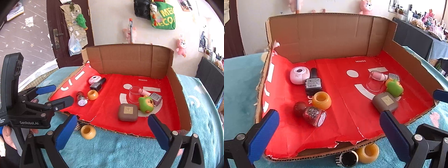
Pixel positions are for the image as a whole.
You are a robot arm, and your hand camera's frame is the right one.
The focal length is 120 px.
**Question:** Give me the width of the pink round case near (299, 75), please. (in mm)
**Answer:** I'd put it at 45mm.

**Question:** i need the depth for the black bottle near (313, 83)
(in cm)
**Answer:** I'd estimate 24.7cm.

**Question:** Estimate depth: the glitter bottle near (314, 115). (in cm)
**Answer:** It's 18.3cm away.

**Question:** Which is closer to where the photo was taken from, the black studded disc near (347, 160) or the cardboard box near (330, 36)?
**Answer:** The black studded disc is the nearer one.

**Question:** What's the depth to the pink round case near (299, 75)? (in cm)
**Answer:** Roughly 26.0cm from the viewpoint.

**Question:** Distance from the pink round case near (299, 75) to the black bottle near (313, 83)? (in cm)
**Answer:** Just about 3.8cm.

